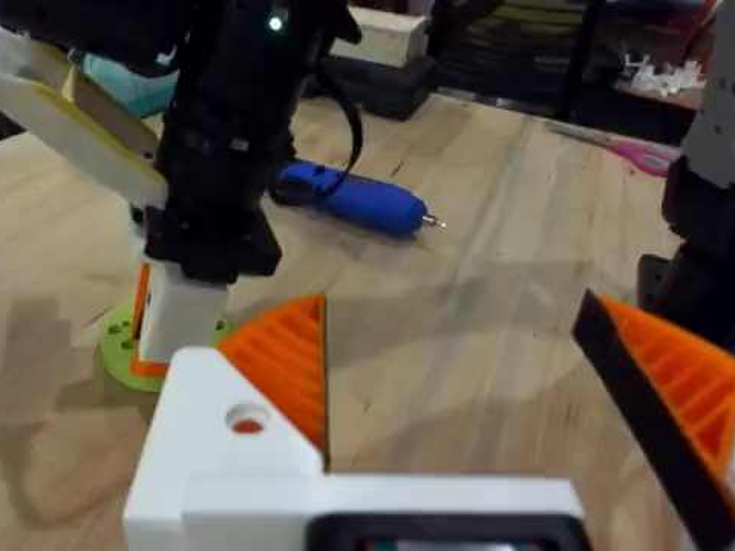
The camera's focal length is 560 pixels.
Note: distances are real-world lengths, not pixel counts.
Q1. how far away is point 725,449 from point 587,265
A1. I get 18.8 inches.

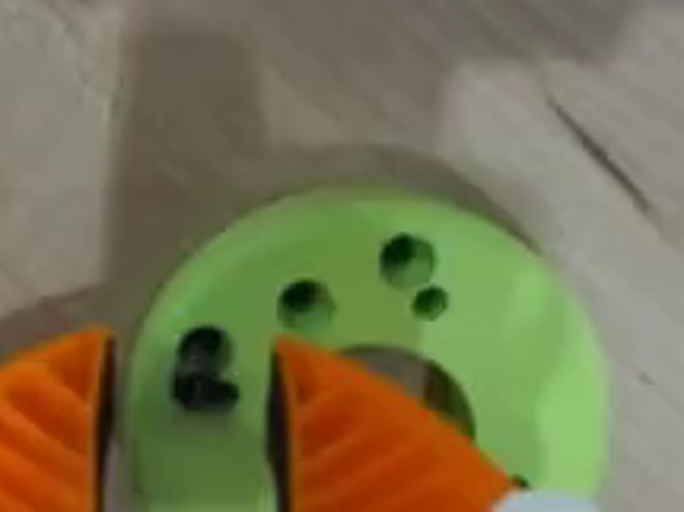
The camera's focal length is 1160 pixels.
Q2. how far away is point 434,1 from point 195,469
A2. I get 3.8 inches.

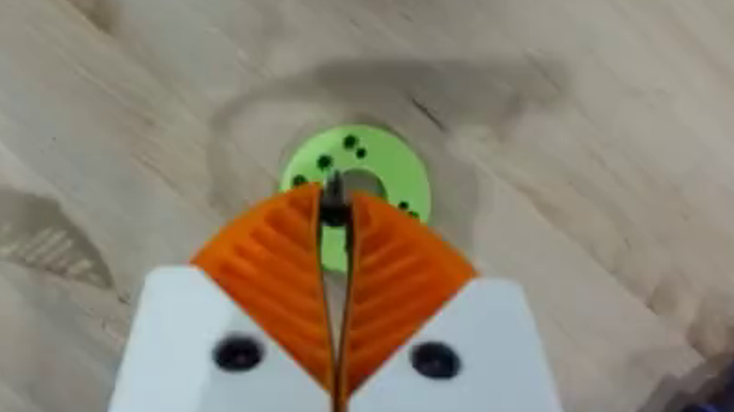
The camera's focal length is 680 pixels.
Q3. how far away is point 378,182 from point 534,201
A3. I get 3.9 inches.

